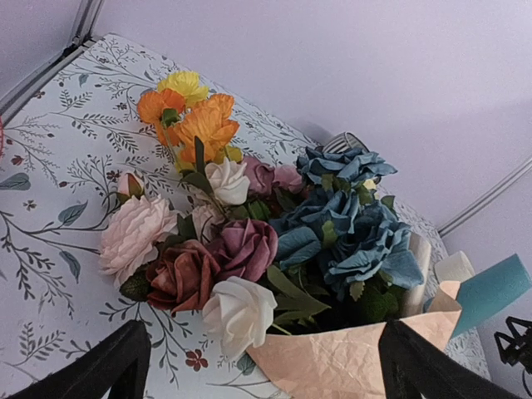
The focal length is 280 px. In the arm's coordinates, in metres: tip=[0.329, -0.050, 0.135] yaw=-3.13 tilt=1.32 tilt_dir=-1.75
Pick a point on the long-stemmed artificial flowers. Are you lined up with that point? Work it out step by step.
Long-stemmed artificial flowers: at (250, 241)
Where the gripper would land if lowered straight down: (157, 374)
Gap right in the image ≈ 0.017 m
Gap up in the image ≈ 0.076 m
Image right, in the arm's axes = (cos(yaw), sin(yaw)) = (cos(-3.13), sin(-3.13)) = (-1.000, -0.012)
Image up, in the arm's axes = (-sin(yaw), cos(yaw)) = (0.012, -1.000)
Move = gap right × image right + gap up × image up = 0.017 × (-1.000, -0.012) + 0.076 × (0.012, -1.000) = (-0.016, -0.076) m
Target = tip + move = (0.329, -0.050) + (-0.016, -0.076) = (0.313, -0.126) m
Length of the move = √((-0.016)² + (-0.076)²) = 0.078 m
Lined up (within 0.02 m)? 0.078 ≥ 0.02, so no
